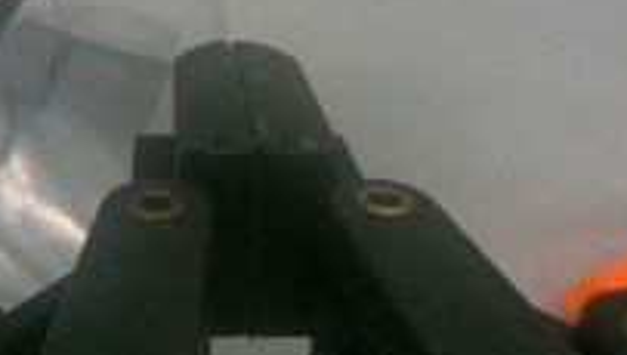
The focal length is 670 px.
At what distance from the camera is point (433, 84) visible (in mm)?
149

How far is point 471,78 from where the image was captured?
15.0cm

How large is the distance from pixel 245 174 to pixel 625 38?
0.368 feet

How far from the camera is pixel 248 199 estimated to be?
0.080 metres

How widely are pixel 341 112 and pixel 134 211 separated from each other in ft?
0.264

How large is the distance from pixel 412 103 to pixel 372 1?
2.8 centimetres

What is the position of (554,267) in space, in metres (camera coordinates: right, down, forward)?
(0.042, 0.016, 0.135)

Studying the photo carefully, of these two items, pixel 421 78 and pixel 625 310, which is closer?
pixel 625 310

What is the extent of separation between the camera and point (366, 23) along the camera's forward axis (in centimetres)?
15.4

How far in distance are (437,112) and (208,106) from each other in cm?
7.0

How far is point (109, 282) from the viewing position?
0.196ft

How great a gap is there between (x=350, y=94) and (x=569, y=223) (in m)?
0.048

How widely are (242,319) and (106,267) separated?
0.087 ft

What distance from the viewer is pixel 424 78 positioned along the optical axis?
0.490 feet

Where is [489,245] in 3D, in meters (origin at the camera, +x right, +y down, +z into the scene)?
(0.032, 0.012, 0.135)

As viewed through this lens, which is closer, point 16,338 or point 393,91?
point 16,338

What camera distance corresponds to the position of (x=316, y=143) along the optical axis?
8.2 cm

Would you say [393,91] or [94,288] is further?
[393,91]

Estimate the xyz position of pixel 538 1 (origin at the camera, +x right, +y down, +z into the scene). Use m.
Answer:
(0.050, -0.040, 0.160)

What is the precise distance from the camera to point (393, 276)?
6.5cm

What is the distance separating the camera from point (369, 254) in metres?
0.068
